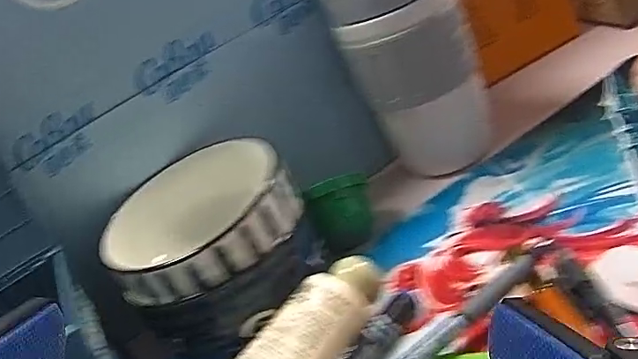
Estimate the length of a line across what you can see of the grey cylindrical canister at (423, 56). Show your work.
Physical size ~ 7.8 cm
Opposite edges: (357, 82), (472, 38)
Size in pixels = sqrt((472 - 357)**2 + (82 - 38)**2) = 123 px
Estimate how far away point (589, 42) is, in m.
0.50
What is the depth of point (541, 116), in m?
0.43
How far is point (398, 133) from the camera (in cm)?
42.3
